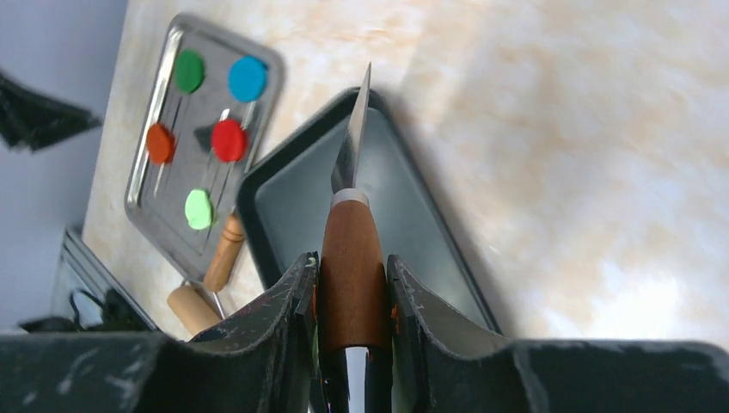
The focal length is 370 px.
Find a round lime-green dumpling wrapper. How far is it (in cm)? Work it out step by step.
Location: (199, 208)
Opposite edges: (198, 188), (198, 230)
Span in pixels = 230 - 188 = 42 px
Physical span ≈ 6.0 cm
Depth = focal length * physical span / span in pixels = 370 * 6.0 / 42 = 52.9 cm
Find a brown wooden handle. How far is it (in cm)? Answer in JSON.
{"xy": [218, 273], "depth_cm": 49.8}
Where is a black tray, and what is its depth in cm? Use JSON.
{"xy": [284, 194], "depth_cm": 46.1}
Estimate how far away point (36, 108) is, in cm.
44.5
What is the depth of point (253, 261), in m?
0.457
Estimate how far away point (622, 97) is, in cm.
28.1
